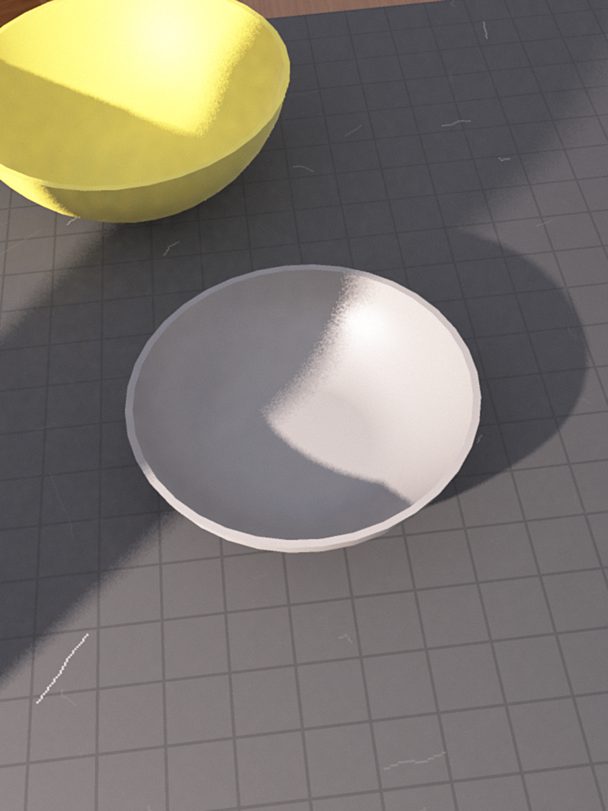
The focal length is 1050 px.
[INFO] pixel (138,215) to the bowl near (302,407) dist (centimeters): 12.5
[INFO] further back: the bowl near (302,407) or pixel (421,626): bowl near (302,407)
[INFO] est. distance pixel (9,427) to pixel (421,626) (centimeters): 19.9
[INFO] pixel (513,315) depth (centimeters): 48.5
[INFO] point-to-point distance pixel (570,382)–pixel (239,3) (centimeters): 26.6
